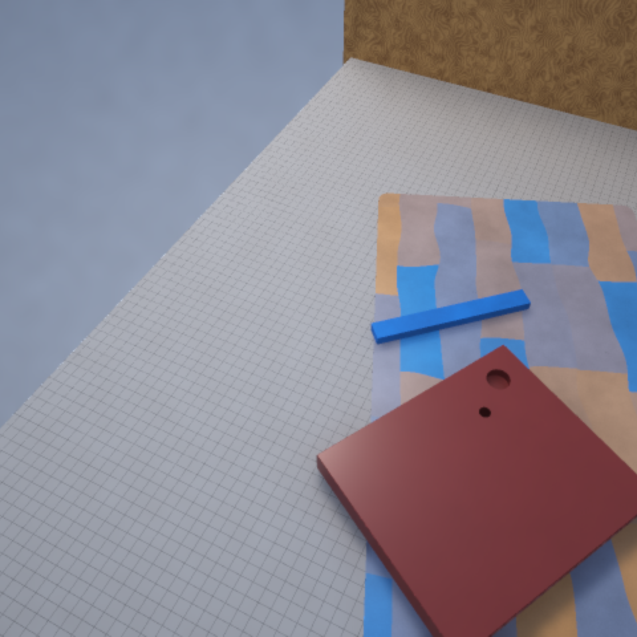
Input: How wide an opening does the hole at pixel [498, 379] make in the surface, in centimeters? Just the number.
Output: 2.0
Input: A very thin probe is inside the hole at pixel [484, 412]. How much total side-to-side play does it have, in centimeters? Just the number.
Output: 0.9
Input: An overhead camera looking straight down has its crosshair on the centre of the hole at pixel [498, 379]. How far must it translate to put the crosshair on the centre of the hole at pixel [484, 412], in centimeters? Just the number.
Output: 3.4
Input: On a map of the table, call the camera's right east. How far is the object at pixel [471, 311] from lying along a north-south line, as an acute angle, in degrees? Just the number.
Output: 76
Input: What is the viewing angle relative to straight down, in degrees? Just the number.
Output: 39
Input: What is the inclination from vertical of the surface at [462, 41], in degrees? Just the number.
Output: 0
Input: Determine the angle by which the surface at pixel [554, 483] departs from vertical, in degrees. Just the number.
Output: 90
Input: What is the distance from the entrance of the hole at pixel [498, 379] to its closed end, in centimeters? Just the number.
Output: 0.8
